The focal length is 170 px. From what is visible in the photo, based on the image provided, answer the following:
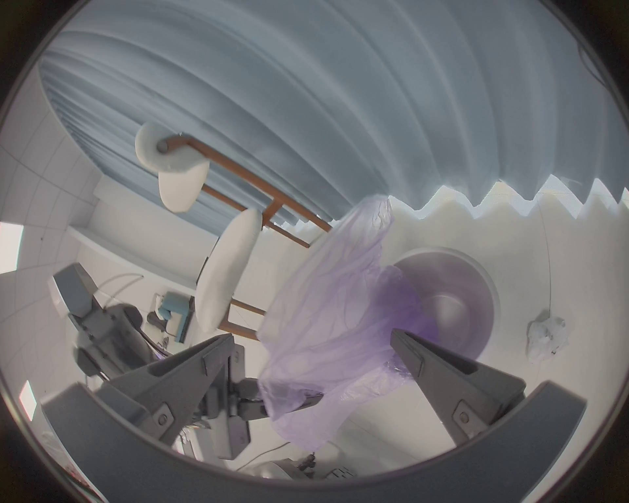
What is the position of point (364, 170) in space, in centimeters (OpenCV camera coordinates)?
(17.4, -27.4, 52.7)

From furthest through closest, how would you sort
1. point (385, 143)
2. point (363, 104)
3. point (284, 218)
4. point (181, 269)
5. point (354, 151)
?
point (181, 269)
point (284, 218)
point (354, 151)
point (385, 143)
point (363, 104)

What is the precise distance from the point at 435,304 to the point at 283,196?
0.51 metres

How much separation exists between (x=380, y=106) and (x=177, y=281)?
3456 millimetres

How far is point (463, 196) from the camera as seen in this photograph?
0.43 meters

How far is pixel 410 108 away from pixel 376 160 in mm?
193

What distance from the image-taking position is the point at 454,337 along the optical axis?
31.8cm

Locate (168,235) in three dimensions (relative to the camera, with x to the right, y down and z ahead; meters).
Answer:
(-2.446, -0.284, 2.368)

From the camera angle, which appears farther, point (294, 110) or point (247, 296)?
point (247, 296)

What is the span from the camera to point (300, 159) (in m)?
0.56

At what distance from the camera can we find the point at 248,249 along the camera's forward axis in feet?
1.27

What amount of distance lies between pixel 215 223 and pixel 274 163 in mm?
1698

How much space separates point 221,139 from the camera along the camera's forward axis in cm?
51.5

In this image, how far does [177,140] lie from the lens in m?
0.25

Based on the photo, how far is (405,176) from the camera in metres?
0.44

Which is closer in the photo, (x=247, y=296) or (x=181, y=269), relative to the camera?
(x=247, y=296)

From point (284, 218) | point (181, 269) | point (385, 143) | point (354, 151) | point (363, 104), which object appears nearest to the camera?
point (363, 104)

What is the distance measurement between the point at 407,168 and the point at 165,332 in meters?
3.59

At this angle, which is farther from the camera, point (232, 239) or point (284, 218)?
point (284, 218)

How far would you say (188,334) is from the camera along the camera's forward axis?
2.38 m

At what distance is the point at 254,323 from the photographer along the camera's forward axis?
1010 mm

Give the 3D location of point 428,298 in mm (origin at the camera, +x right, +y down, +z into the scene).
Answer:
(316, 128, 402)

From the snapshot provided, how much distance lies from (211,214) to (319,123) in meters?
1.64
